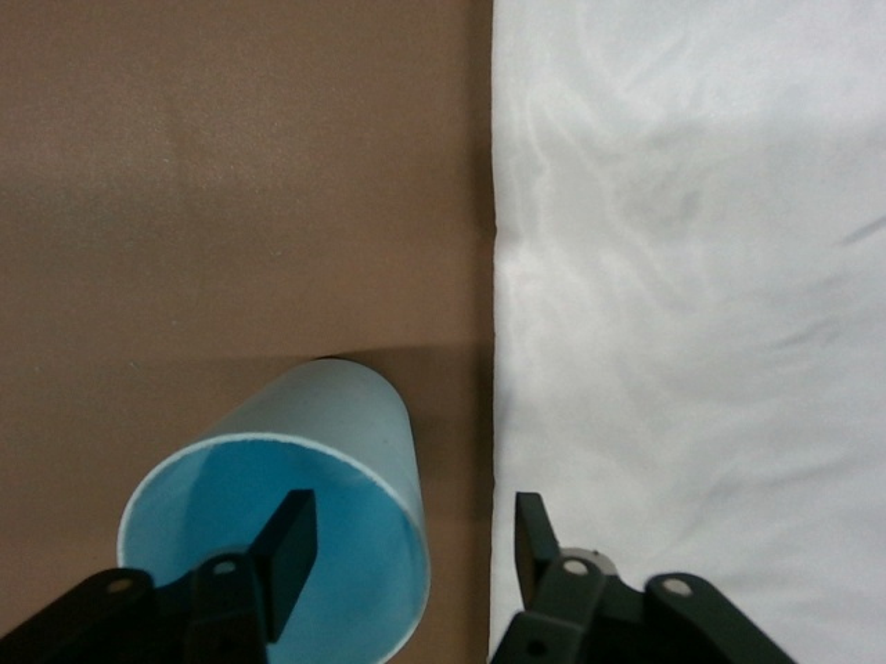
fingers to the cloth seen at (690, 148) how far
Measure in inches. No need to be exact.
My estimate: 6 in.
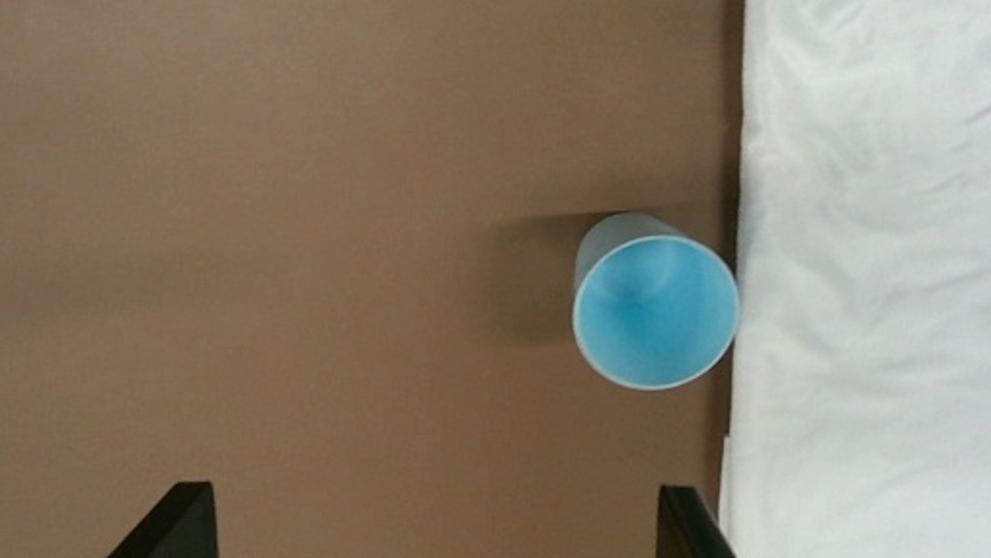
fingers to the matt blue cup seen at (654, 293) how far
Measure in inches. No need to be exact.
My estimate: 11 in.
